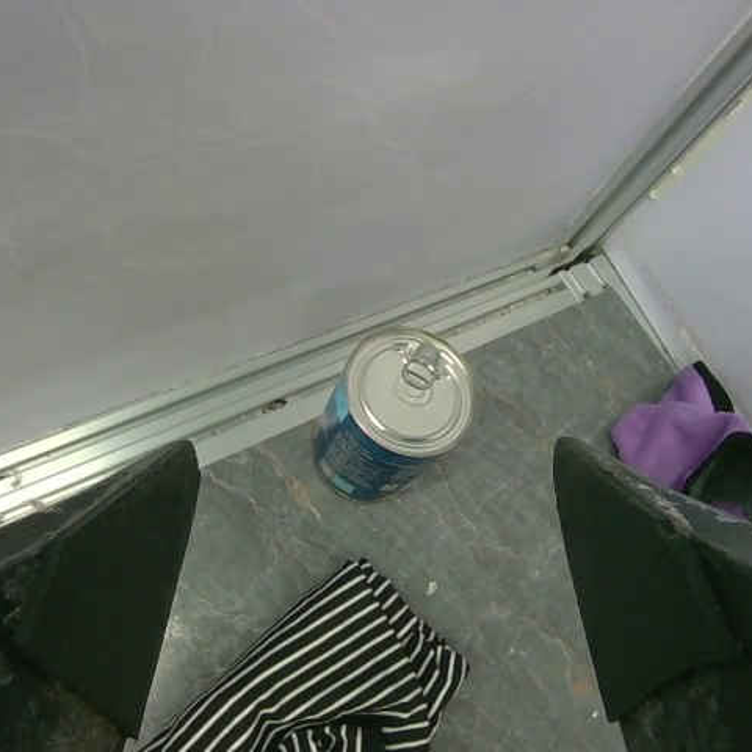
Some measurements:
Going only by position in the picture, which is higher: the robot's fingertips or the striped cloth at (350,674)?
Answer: the robot's fingertips
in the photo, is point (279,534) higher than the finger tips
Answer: no
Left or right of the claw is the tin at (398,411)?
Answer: right
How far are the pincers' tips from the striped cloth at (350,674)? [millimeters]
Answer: roughly 262 mm
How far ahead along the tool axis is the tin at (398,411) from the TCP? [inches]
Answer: roughly 5.3 in
